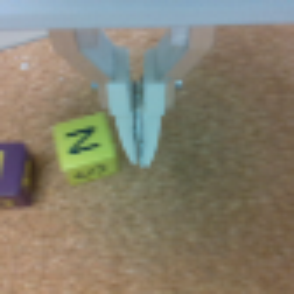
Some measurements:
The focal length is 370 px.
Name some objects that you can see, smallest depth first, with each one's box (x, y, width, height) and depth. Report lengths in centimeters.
- purple cube: [0, 144, 32, 62]; 23.2 cm
- yellow-green letter cube: [52, 112, 67, 74]; 24.0 cm

